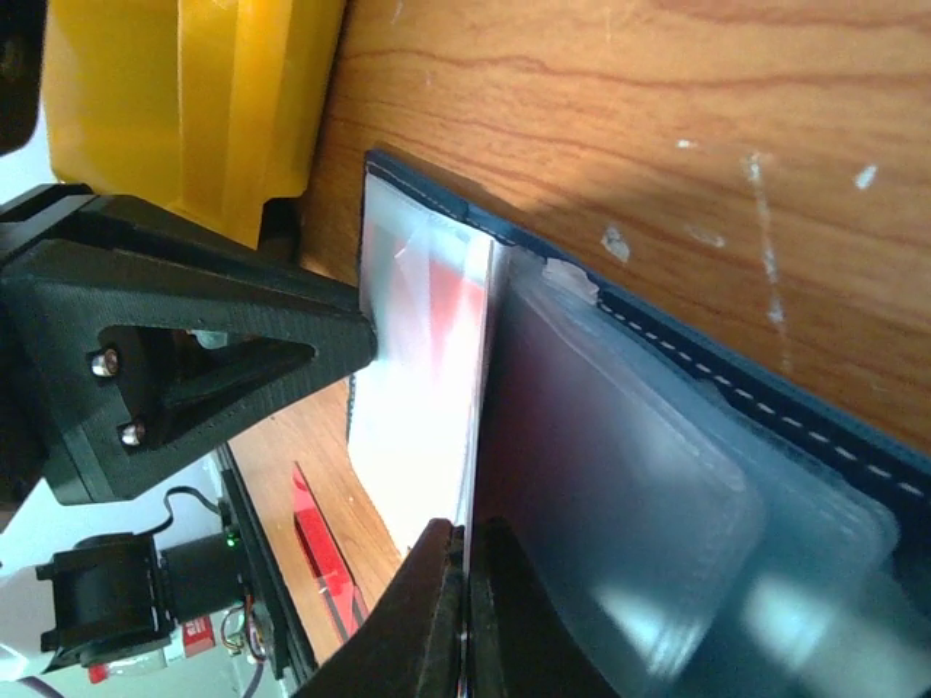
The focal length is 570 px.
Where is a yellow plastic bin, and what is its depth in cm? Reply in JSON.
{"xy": [185, 102], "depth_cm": 15.5}
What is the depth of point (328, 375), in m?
0.151
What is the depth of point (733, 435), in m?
0.068
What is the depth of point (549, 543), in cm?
9.8
